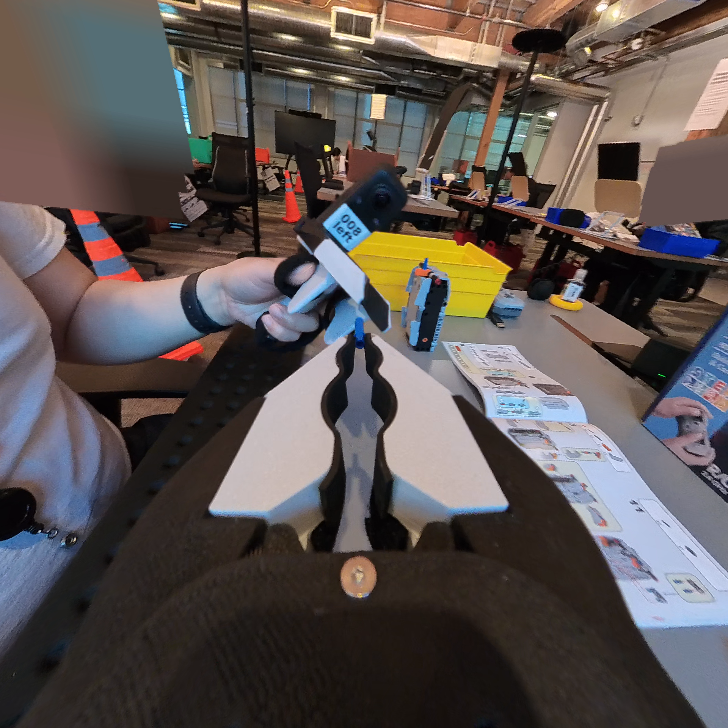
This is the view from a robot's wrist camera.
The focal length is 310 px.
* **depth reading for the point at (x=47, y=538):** 8 inches
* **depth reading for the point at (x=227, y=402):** 11 inches
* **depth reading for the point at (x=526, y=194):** 126 inches
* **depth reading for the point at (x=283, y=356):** 14 inches
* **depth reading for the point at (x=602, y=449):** 12 inches
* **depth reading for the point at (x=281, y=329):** 11 inches
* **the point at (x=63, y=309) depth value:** 13 inches
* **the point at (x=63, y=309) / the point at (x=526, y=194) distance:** 153 inches
